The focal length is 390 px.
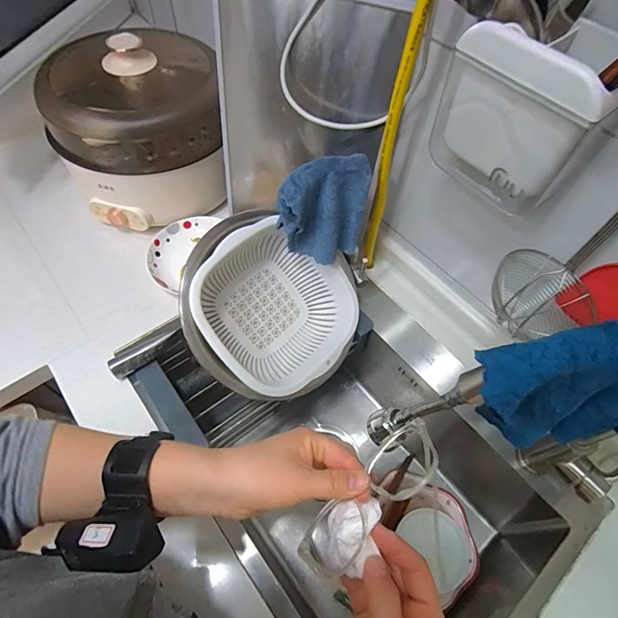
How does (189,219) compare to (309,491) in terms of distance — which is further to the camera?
(189,219)

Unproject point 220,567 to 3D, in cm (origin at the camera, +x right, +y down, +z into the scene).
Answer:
(-11.0, 32.2, 48.7)

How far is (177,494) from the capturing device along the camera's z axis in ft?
0.963

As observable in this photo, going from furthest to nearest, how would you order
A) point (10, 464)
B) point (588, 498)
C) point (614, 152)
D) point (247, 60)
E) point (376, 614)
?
point (247, 60)
point (588, 498)
point (614, 152)
point (10, 464)
point (376, 614)

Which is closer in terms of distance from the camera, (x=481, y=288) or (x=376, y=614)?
(x=376, y=614)

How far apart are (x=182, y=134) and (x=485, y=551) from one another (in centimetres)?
88.0

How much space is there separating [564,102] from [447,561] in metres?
0.629

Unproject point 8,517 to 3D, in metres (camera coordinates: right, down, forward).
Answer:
(-0.222, 0.154, 0.289)

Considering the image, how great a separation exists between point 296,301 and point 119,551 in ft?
1.598

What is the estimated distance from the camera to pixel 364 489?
28.9cm

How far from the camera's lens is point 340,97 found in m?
0.560

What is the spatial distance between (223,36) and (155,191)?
28.2 centimetres

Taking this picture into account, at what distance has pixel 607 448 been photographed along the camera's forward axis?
56.9 cm

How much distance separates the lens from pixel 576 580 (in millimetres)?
517

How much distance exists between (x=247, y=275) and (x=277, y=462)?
1.353 feet

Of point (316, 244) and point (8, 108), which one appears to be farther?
point (8, 108)

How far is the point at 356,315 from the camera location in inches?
26.02

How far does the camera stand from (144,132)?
2.045 ft

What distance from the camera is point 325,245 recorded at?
0.595 metres

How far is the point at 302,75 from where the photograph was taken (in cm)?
54.3

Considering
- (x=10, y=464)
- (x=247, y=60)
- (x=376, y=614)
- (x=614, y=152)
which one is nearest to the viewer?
(x=376, y=614)

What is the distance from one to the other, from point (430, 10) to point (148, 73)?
0.483 metres

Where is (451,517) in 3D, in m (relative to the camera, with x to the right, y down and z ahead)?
(0.236, 0.347, 0.651)
